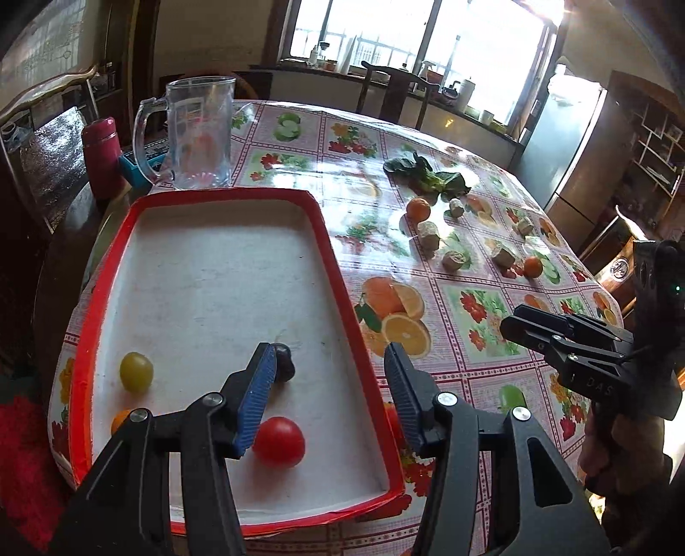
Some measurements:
### Depth of the red tomato @ (279,442) from the viewer, in inches?
roughly 4.9 inches

### Can you tell me which is farther away, the spot at pixel (203,105) or the green grape @ (136,372)?
the spot at pixel (203,105)

### depth of the red-rimmed white tray @ (329,256)
In inches, please.
roughly 9.2 inches

### Figure out whether the spot at pixel (292,64) or the dark grape @ (283,363) is nearer the camera.
the dark grape @ (283,363)

### Estimate the depth separation of the spot at pixel (448,120) relative to the spot at pixel (103,242). In inches, please.
roughly 44.4 inches

### how far is it the green grape @ (136,372) to the red-rimmed white tray @ (329,256)
In inches, please.
roughly 7.2 inches

### How far back from the lens is the spot at pixel (511,193), in inches?
roughly 19.8 inches

